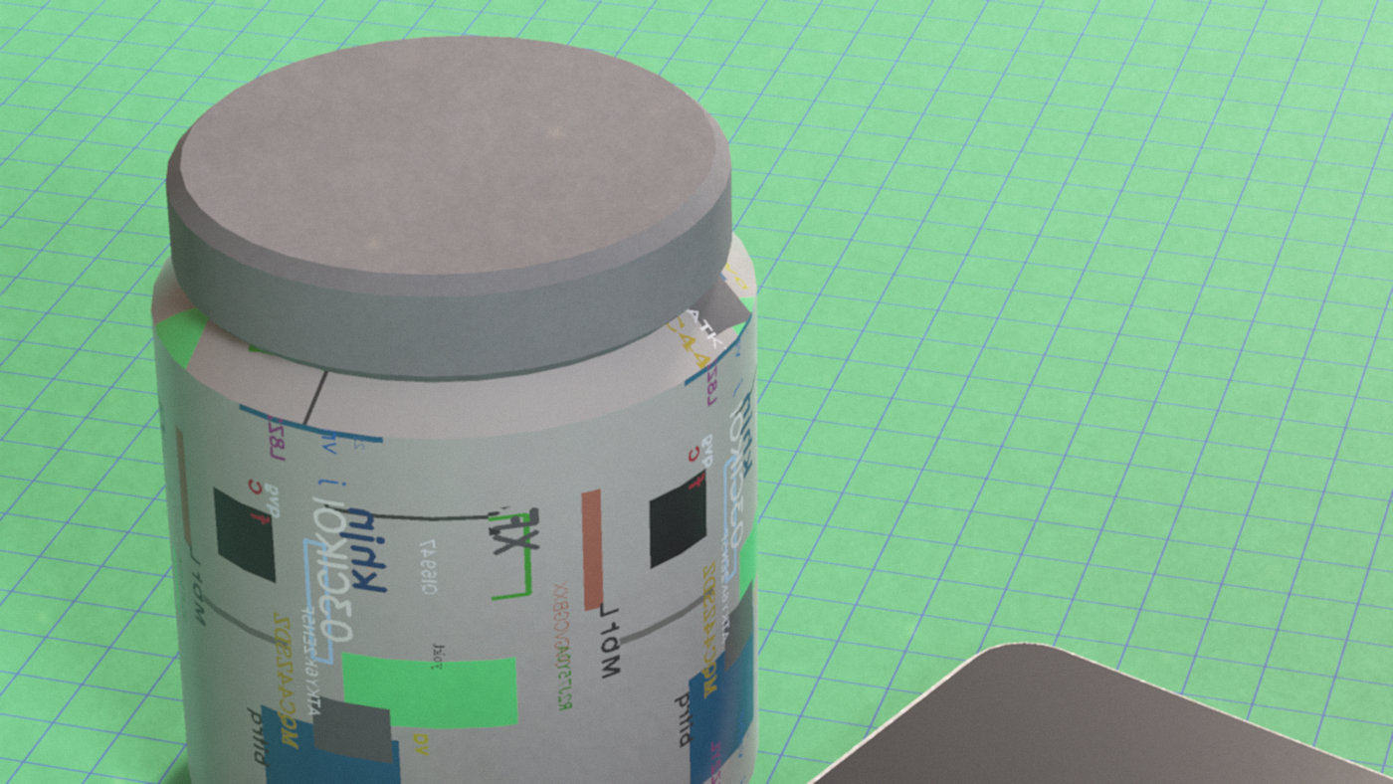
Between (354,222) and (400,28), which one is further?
(400,28)

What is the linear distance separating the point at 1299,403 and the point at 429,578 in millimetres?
200

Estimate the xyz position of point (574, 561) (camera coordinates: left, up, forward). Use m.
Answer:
(0.015, -0.021, 0.544)

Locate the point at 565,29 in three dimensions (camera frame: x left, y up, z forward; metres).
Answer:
(0.025, 0.068, 0.818)

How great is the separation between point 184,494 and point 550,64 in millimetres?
75

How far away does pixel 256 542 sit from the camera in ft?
1.801

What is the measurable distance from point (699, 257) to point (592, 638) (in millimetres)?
50

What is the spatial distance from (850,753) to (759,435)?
3.98 inches

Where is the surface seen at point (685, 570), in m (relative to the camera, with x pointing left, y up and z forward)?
(0.001, -0.023, 0.557)

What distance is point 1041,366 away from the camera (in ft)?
2.308

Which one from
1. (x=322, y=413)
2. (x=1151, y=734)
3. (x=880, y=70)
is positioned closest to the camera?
(x=322, y=413)

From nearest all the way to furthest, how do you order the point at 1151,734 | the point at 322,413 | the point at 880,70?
the point at 322,413 < the point at 1151,734 < the point at 880,70

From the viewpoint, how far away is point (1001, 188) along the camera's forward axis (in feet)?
2.489

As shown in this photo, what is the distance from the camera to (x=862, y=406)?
0.693 metres

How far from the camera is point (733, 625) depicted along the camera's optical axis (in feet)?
1.879

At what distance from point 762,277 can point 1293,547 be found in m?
0.118

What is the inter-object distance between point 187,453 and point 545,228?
0.057 meters

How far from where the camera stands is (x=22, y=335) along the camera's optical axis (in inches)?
28.19

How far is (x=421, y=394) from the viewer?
533 millimetres

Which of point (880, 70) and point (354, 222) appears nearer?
point (354, 222)

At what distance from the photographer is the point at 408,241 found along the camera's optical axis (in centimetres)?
53.4

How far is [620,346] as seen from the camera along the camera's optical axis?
539mm

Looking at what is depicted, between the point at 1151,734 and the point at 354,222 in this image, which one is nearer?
the point at 354,222
